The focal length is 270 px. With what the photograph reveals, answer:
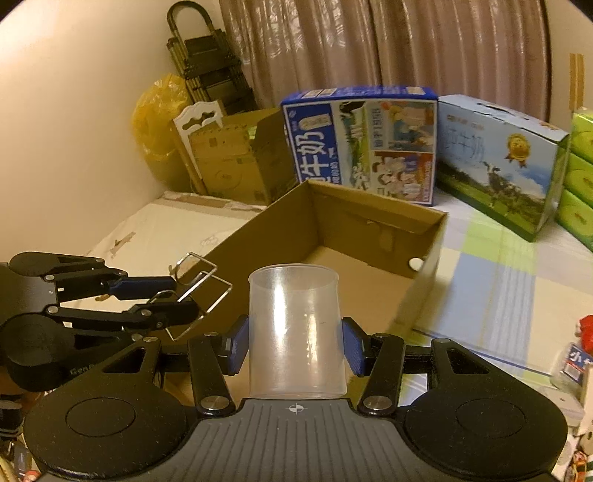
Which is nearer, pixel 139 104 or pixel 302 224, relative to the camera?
pixel 302 224

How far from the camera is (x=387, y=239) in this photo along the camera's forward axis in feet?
1.196

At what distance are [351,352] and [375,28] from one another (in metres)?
1.470

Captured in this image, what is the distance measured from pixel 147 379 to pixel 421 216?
319 millimetres

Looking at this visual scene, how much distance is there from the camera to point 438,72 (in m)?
1.006

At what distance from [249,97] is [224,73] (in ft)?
0.859

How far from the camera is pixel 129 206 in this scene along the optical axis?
1.403m

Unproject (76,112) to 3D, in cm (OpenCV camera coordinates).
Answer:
(-112.2, -74.0, 94.4)

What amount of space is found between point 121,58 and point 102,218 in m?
0.933

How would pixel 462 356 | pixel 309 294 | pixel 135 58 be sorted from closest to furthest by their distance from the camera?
1. pixel 462 356
2. pixel 309 294
3. pixel 135 58

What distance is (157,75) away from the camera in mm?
1222

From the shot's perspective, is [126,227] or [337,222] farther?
[126,227]

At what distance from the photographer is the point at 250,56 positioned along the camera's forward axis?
148.3cm

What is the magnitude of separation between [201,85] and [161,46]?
1.258ft

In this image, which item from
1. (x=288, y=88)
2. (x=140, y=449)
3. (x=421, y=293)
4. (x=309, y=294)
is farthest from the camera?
(x=288, y=88)

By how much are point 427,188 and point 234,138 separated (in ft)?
2.800

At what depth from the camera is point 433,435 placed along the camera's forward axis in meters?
0.043

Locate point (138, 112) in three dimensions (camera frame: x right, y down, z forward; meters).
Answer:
(-0.831, -0.764, 1.157)

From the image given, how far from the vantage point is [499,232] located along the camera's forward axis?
1.349 ft

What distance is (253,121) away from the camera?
1.115 m

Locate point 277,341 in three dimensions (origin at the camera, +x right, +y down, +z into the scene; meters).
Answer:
(-0.008, 0.037, 0.117)

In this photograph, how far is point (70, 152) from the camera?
3.298 ft

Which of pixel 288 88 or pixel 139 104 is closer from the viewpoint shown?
pixel 139 104
